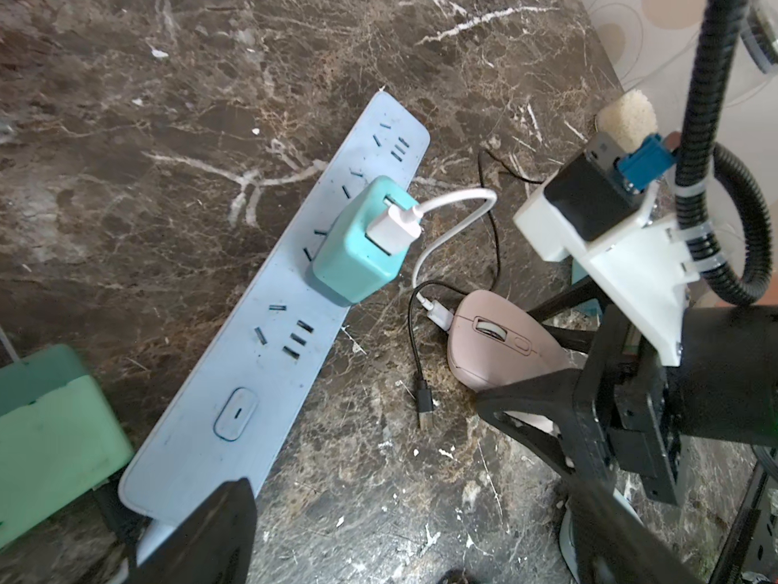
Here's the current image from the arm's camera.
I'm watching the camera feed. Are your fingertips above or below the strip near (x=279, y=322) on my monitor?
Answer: below
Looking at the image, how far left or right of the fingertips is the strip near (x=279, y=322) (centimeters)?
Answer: left by 5.6
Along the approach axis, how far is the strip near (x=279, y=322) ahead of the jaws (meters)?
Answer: 0.081
